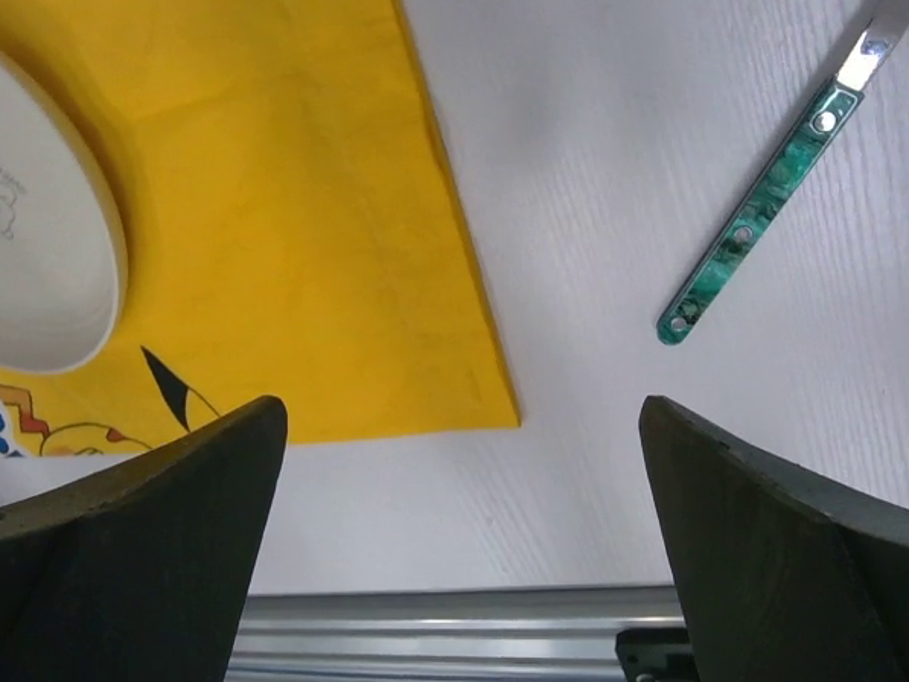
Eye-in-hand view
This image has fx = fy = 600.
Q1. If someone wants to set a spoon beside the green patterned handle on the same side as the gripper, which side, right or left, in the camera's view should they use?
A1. left

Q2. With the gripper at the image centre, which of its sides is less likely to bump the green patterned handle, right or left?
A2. left

